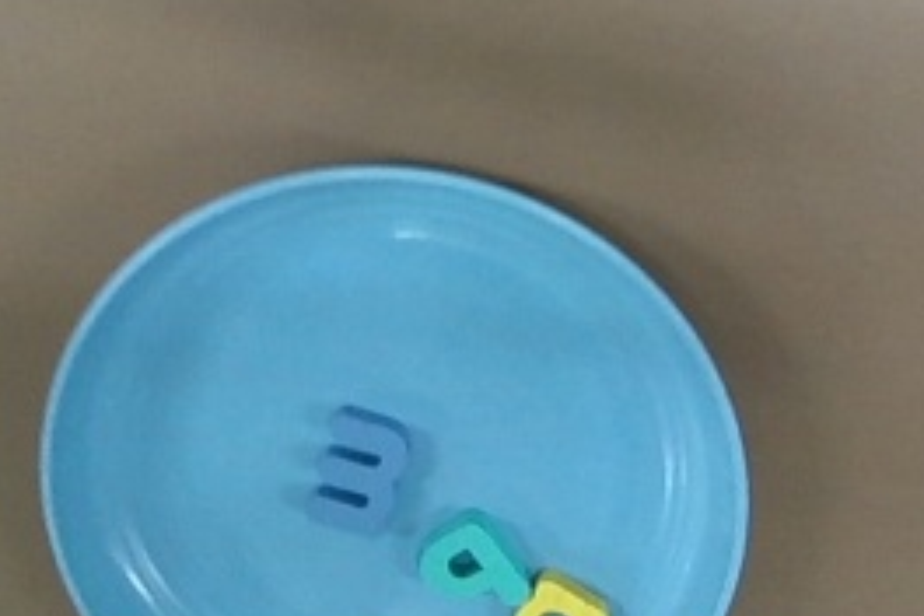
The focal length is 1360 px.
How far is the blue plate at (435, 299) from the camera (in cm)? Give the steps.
True span ≈ 19.7 cm
Edge pixels: (43, 486), (743, 486)
Span in the image = 743 − 43 = 700 px
Distance = focal length × true span / span in the image = 1360 × 19.7 / 700 = 38.3 cm
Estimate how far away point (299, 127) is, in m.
0.375
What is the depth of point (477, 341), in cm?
38.2
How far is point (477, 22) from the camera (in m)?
0.364
